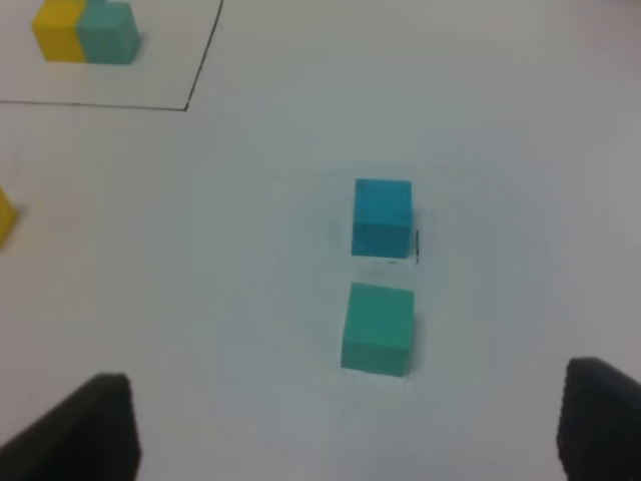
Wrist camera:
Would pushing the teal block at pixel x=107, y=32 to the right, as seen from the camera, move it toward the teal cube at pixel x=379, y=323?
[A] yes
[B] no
A
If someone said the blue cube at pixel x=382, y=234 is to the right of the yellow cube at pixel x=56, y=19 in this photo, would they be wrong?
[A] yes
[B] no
B
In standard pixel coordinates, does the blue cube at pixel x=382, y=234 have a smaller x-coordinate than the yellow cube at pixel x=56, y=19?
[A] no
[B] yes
A
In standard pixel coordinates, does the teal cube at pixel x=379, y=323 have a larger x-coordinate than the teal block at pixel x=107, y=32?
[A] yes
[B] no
A
